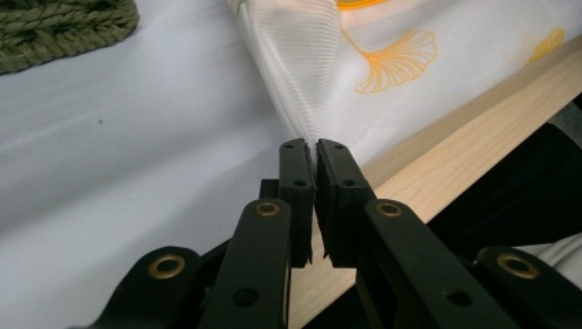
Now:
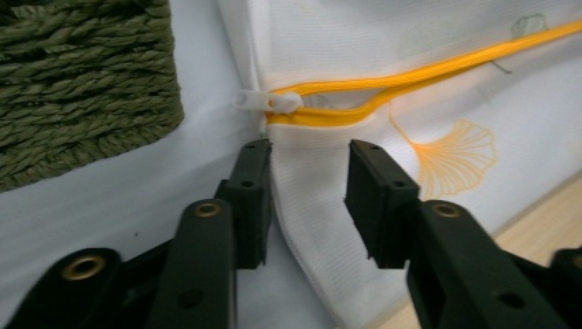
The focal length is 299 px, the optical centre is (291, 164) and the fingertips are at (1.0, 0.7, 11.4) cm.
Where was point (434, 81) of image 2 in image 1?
[380, 1]
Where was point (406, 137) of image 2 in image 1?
[355, 45]
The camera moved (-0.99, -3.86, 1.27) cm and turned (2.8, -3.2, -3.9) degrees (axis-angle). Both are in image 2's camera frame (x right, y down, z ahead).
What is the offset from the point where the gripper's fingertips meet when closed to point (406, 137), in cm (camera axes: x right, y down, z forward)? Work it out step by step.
In image 1: (355, 45)
Lens distortion: small
Corrected for the turn = (355, 45) rotated by (-2.8, 3.2, 3.9) degrees = (379, 65)
Disparity in y = 65 - 137 = -72 px
Pixels from centre = 65 - 164 = -99 px
Depth = (focal length × move down - pixels from centre × move ahead) / disparity = (299 × (-3.86) - (-99) × 1.27) / (-72) = (-1154.14 - (-125.73)) / (-72) = -1028.41 / (-72) = 14.3 cm
Right of the camera = (x - centre x) × depth / focal length = (406 - 291) × 14.3 / 299 = 5.5 cm
Down from the camera = (y - centre y) × depth / focal length = (137 - 164) × 14.3 / 299 = -1.3 cm
Offset = (right, down, depth) - fingertips = (5.5, -1.3, 14.3) - (1.0, 0.7, 11.4) = (4.5, -2.0, 2.9) cm
Between the fingers? no
